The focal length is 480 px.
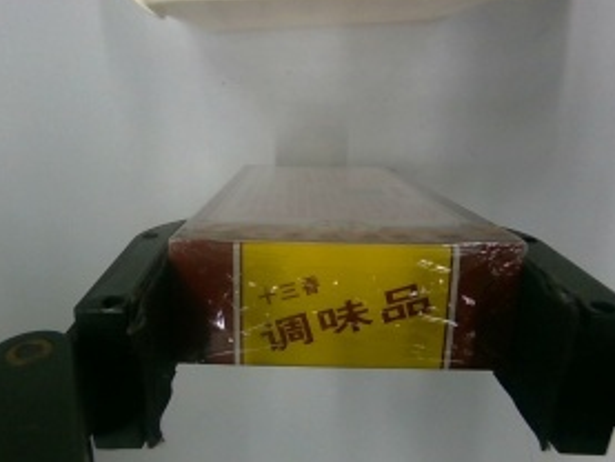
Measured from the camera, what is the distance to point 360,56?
21.7 centimetres

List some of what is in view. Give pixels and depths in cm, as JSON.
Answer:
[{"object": "brown box", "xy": [347, 287], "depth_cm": 7.1}]

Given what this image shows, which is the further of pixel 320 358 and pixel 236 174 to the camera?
pixel 236 174

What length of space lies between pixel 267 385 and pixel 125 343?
20.8 centimetres

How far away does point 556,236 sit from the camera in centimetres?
23.9

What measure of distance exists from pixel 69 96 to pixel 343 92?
0.127m

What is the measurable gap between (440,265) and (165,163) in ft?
0.601

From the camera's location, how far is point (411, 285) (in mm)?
71

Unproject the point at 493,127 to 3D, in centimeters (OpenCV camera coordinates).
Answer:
(8.5, -4.7, 22.6)

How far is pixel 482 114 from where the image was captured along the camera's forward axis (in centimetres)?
22.4

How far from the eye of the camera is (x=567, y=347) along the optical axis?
2.62 inches

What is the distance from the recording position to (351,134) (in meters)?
0.225

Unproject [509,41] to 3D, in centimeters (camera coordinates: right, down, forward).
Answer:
(8.9, -8.4, 21.7)

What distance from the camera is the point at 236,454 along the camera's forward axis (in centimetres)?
26.8

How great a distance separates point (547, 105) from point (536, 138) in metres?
0.015

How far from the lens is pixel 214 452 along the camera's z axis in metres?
0.268

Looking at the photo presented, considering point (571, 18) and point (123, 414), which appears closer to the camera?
point (123, 414)

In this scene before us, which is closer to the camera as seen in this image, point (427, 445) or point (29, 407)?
point (29, 407)
